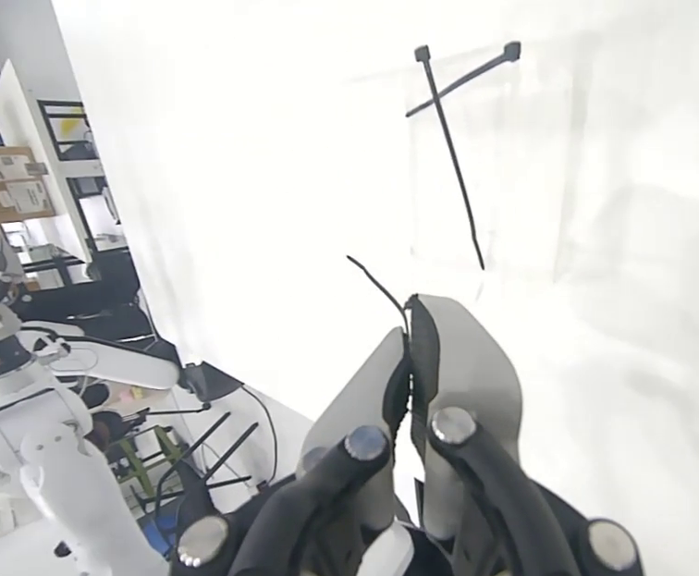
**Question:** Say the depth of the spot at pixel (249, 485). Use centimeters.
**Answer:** 305.5

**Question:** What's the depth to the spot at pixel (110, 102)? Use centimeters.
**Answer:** 60.8

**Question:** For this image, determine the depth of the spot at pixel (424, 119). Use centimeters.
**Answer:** 21.9

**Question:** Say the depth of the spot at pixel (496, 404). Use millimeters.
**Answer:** 82

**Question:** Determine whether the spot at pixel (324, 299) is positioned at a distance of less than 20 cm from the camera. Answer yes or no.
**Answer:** No

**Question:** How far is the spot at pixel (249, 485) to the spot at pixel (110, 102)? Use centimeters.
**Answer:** 300.1

